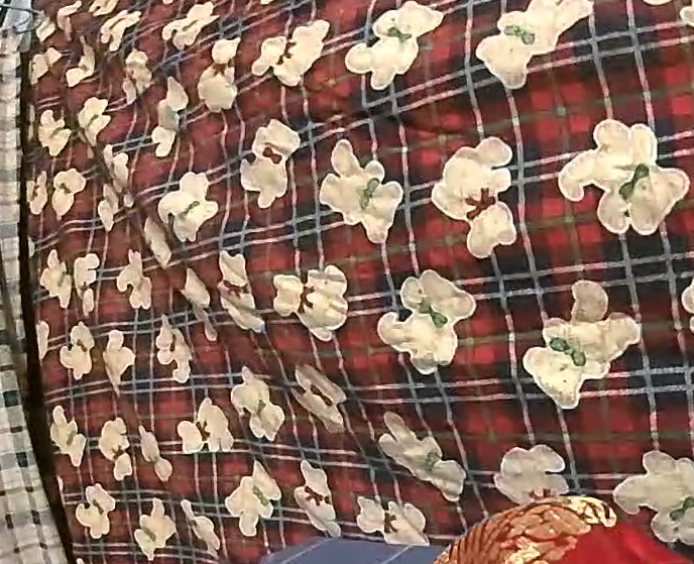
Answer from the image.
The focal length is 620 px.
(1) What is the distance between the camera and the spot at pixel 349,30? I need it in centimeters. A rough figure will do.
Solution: 47cm
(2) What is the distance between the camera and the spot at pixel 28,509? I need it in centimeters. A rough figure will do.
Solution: 76cm
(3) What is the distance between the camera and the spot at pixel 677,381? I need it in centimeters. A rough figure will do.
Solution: 32cm
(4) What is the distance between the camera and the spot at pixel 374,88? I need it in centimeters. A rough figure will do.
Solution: 44cm
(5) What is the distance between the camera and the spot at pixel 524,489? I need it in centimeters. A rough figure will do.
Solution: 40cm
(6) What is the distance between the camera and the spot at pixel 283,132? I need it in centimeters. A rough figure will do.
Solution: 51cm
